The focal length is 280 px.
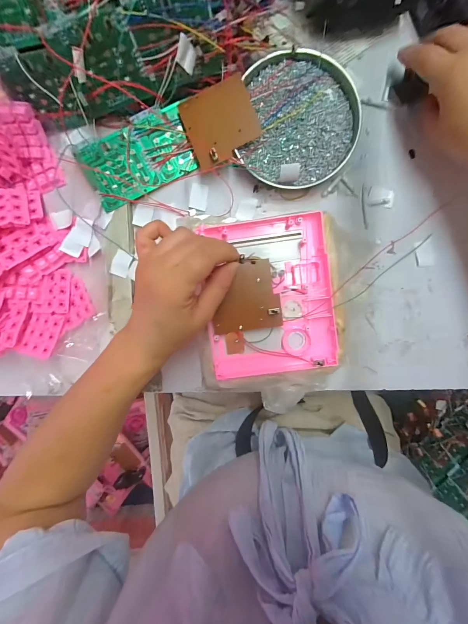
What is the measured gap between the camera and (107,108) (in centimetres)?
30.0

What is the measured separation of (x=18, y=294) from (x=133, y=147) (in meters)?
0.210

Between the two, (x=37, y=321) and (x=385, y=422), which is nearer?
(x=37, y=321)

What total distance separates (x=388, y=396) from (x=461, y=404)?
156 mm

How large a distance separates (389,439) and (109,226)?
1.636 ft

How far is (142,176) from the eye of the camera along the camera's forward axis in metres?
0.323

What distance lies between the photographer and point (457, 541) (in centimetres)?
20.5

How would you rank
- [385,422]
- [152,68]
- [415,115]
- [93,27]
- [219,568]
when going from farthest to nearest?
[385,422] > [415,115] > [152,68] > [93,27] > [219,568]

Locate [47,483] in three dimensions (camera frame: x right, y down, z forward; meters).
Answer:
(-0.175, 0.161, 0.266)

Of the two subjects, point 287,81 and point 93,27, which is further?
point 287,81

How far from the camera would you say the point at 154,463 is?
0.640 m

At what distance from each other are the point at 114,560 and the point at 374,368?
32.8cm

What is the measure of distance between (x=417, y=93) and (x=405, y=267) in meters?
0.184

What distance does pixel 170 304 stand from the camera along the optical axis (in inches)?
8.81

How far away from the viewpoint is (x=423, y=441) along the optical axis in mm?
646

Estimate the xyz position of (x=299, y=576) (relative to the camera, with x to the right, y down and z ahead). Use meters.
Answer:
(0.042, 0.169, 0.181)

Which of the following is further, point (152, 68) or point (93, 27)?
point (152, 68)

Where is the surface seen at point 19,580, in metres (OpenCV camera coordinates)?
(-0.155, 0.194, 0.205)

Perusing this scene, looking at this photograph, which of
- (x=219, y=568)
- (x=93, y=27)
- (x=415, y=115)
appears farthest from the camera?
(x=415, y=115)

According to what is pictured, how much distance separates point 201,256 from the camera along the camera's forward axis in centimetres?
22.4

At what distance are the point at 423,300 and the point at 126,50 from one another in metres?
0.401

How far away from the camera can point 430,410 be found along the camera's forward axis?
664 millimetres

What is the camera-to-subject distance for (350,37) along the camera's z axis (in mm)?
313
